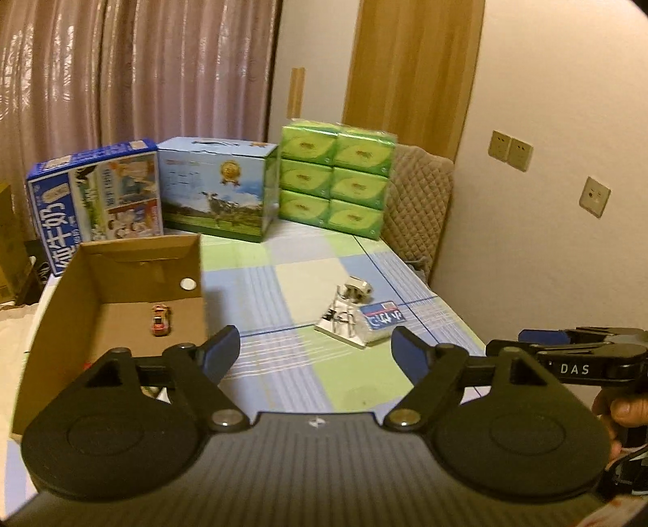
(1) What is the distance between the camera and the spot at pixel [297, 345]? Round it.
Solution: 45 cm
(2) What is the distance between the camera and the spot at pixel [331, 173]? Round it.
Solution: 68 cm
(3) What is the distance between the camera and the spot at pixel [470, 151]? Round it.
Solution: 95 cm
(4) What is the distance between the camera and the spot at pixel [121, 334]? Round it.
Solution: 40 cm
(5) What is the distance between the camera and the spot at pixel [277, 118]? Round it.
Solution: 131 cm
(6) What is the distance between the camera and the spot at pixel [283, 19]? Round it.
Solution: 111 cm
